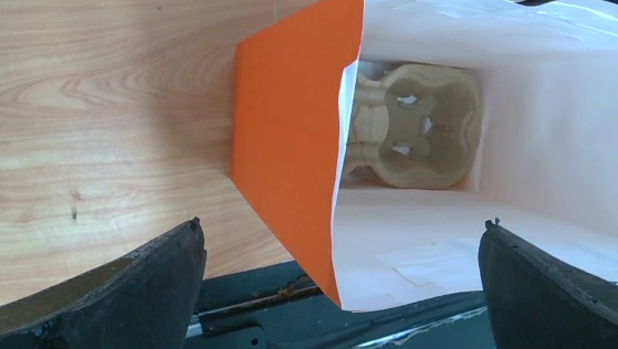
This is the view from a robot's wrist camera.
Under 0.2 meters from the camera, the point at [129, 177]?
nope

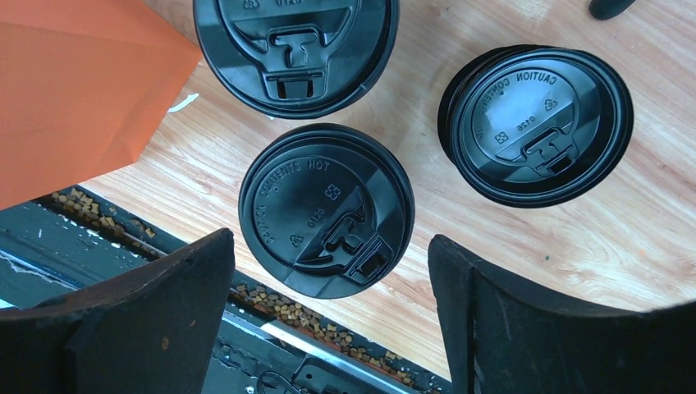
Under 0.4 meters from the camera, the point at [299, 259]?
yep

